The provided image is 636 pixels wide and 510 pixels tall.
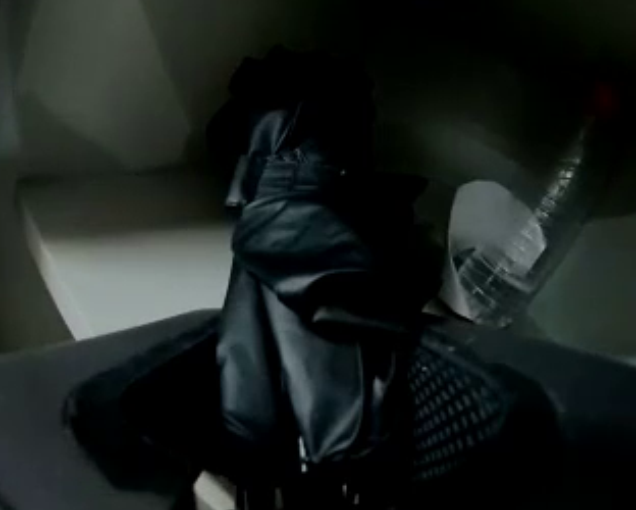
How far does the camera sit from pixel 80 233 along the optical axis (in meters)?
0.129

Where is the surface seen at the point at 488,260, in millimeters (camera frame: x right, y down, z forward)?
(142, 10, 247)

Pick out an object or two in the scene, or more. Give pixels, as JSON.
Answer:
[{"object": "clear plastic bottle", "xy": [533, 223]}, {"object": "folded black umbrella", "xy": [294, 262]}]

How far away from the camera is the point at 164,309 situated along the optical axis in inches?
5.08

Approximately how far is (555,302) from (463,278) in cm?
7.3

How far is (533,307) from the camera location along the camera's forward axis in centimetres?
23.7

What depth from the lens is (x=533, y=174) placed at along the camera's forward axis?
0.802 feet

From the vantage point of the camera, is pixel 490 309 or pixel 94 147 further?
pixel 490 309

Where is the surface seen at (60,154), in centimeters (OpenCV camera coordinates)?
(-13.9, -4.4, 13.1)

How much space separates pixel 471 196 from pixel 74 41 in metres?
0.301

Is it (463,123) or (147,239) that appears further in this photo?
(463,123)

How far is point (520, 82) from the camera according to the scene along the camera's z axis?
0.779 ft

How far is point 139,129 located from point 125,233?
0.223 feet

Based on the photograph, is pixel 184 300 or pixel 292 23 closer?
pixel 184 300

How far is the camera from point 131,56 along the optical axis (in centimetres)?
12.5

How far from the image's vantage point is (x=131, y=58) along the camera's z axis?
126mm

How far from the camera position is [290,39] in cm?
20.7

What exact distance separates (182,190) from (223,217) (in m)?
0.035
